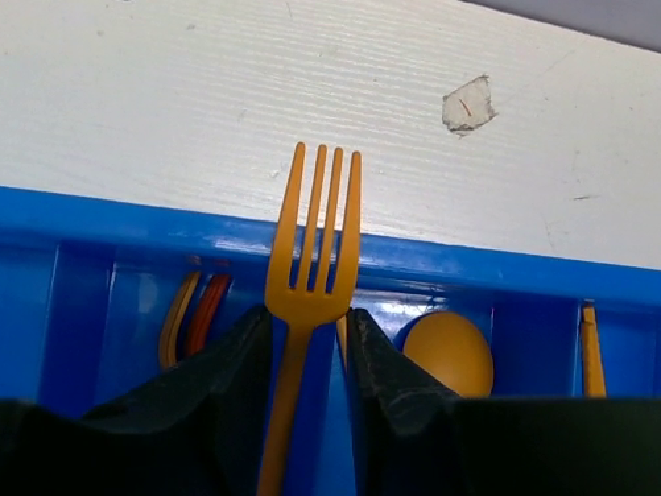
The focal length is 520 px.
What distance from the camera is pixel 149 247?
13.1cm

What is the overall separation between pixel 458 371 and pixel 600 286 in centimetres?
7.4

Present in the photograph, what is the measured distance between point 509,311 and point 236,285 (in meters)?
0.11

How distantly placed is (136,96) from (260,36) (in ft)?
0.20

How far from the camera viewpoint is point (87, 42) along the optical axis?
21.5 centimetres

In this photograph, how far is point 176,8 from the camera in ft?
0.73

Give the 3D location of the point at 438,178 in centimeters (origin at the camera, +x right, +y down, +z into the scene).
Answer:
(4.9, -3.1, 23.4)

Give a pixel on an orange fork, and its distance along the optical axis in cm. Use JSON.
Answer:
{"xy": [308, 304], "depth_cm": 13.2}

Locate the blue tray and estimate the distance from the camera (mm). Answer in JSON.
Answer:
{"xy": [469, 276], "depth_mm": 141}

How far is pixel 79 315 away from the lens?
6.69 inches

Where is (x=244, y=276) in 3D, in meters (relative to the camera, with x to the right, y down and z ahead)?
(-0.033, 0.011, 0.201)

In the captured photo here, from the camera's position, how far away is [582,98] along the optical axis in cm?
25.0

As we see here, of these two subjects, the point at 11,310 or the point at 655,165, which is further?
the point at 655,165

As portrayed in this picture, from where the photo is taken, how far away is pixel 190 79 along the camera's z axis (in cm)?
22.0

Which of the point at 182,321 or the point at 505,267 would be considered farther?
the point at 182,321

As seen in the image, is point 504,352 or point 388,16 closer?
point 504,352

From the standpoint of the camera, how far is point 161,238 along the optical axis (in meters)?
0.13

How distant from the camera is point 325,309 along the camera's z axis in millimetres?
133

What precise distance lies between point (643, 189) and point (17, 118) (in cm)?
28.2
